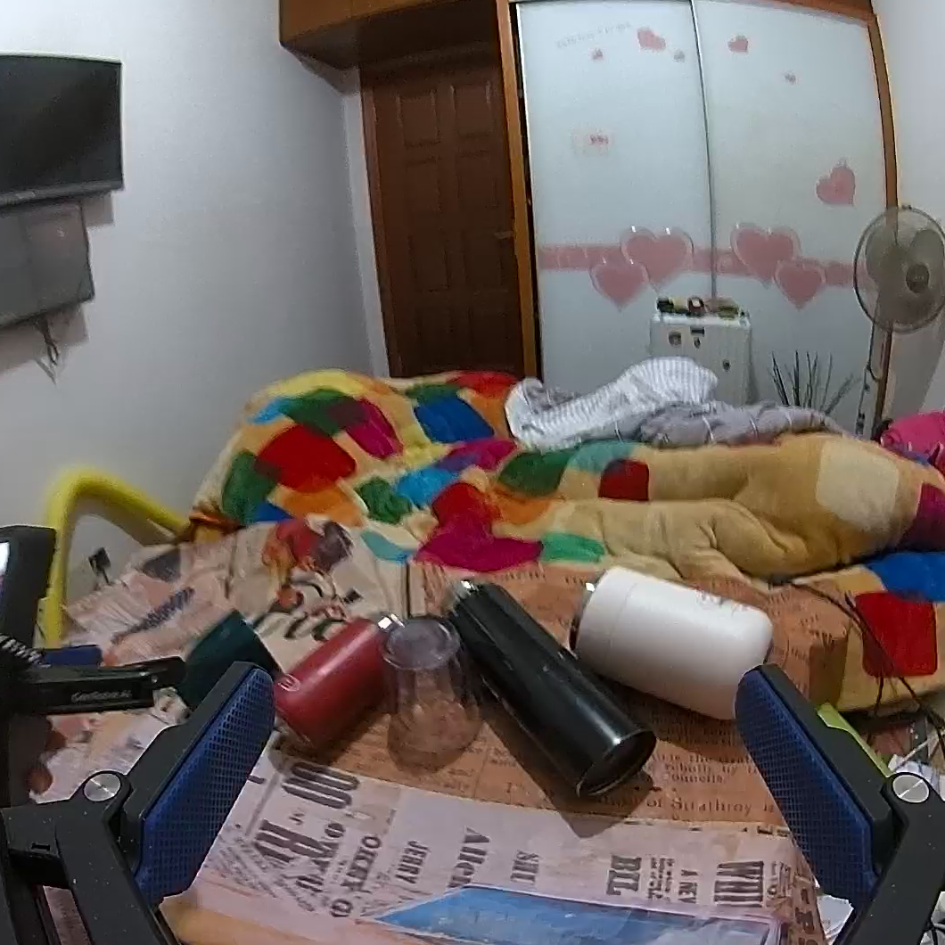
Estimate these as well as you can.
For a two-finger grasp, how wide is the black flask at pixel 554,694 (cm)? 5.9 centimetres
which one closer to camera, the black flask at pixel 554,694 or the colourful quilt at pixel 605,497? The black flask
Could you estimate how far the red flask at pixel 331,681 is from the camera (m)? 0.376 metres
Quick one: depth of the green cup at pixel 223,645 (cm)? 40.4 centimetres
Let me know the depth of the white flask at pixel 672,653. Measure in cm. 35.2 centimetres
